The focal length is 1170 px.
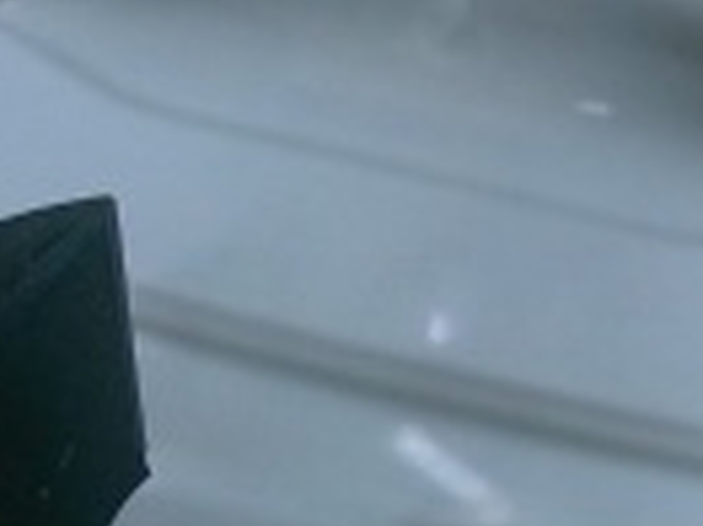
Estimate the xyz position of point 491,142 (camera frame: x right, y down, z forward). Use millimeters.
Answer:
(19, -16, 157)

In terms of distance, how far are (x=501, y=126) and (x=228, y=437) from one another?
55 mm

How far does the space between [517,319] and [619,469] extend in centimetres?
2.3

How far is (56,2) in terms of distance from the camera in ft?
0.584

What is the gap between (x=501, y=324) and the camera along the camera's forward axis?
0.142 meters

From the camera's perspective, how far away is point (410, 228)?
151 mm

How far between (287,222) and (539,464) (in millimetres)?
46

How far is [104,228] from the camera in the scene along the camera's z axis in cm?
8.6

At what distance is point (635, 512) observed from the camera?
128mm

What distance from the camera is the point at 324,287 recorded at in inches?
5.83

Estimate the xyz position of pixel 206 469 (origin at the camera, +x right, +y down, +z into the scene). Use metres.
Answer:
(-0.015, 0.023, 0.136)

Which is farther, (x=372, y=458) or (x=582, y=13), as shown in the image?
(x=582, y=13)

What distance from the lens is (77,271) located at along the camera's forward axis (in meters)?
0.083

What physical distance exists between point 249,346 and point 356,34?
51 mm

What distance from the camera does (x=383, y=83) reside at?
0.165m

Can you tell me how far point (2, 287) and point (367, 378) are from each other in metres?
0.068

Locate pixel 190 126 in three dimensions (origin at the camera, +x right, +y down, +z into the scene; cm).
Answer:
(-2.1, -1.9, 16.4)

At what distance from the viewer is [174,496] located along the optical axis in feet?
0.434

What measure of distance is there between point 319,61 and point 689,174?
5.5 cm

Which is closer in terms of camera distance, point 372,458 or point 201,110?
point 372,458
